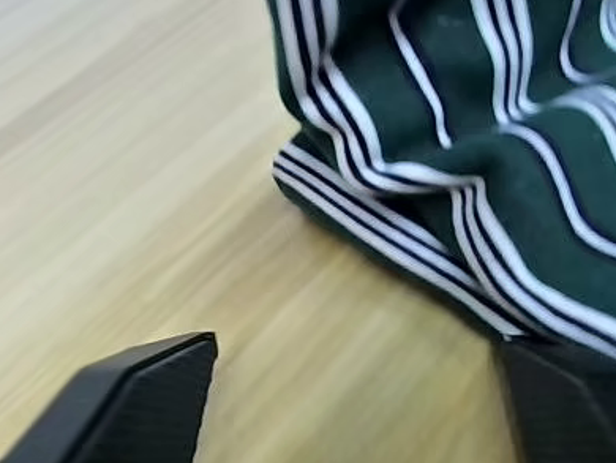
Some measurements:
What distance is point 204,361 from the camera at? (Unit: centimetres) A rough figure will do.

9 cm from the camera.

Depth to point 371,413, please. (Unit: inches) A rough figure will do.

It's 4 in away.

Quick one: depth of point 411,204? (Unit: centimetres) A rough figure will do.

It's roughly 12 cm from the lens.

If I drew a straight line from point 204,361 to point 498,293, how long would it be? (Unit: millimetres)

~62 mm

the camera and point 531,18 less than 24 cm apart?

Yes.

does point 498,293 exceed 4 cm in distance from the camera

Yes.

